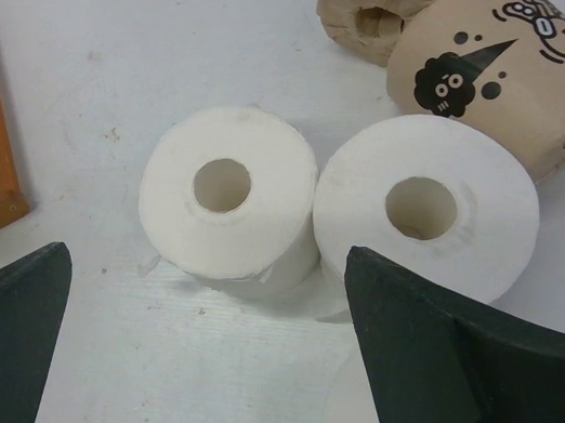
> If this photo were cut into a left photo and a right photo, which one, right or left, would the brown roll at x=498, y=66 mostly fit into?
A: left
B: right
B
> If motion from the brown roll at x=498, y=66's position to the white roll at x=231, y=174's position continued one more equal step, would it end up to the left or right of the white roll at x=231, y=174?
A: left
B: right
A
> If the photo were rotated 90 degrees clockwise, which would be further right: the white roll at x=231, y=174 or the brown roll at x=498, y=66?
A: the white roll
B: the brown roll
B
